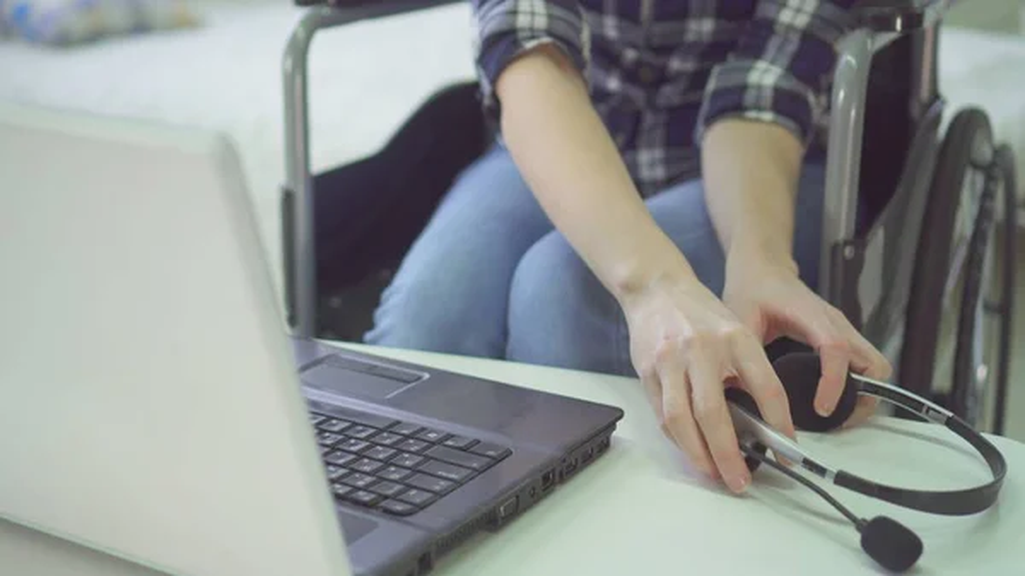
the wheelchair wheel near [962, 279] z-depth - 202 cm
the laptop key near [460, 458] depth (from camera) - 133 cm
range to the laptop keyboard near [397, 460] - 133 cm
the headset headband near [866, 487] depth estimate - 129 cm
